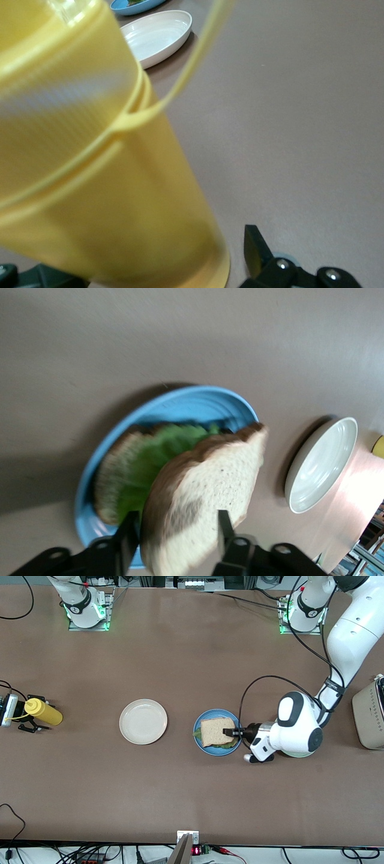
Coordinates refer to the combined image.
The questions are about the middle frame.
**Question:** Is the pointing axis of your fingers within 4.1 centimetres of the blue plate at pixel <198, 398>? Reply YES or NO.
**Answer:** NO

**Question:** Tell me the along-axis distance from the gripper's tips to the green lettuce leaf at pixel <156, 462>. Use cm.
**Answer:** 2.3 centimetres

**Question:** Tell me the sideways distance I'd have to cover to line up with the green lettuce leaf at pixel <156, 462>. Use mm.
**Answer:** 19 millimetres to the left

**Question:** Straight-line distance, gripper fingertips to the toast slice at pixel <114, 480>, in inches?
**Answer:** 2.3 inches

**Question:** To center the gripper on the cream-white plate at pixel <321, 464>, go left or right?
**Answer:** right

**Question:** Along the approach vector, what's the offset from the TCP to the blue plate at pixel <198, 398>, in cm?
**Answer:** 5.0 centimetres

